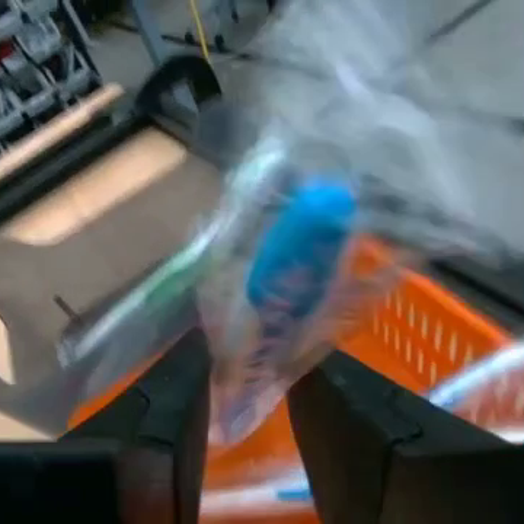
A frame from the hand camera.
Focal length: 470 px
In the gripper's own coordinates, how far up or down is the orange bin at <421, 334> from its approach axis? down 3.8cm
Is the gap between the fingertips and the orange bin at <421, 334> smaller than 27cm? yes
